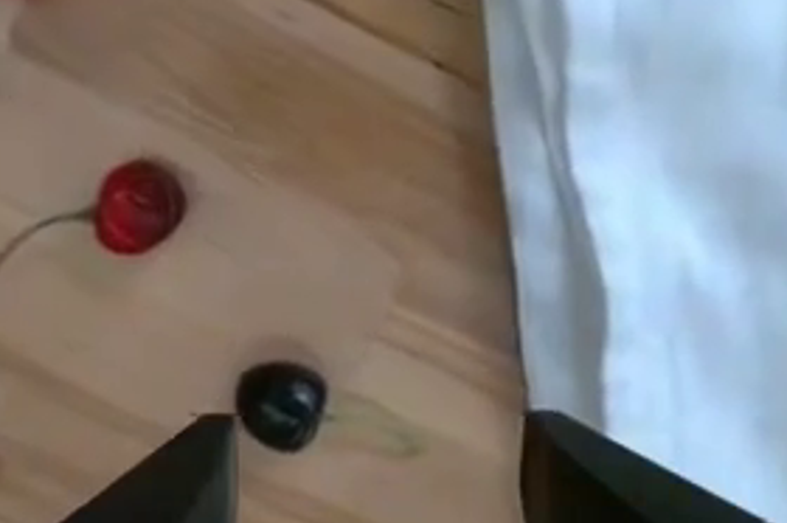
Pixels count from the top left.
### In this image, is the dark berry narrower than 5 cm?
yes

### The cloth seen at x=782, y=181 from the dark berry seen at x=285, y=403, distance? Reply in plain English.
About 13 cm.

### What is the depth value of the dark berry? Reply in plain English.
I'd say 24 cm.

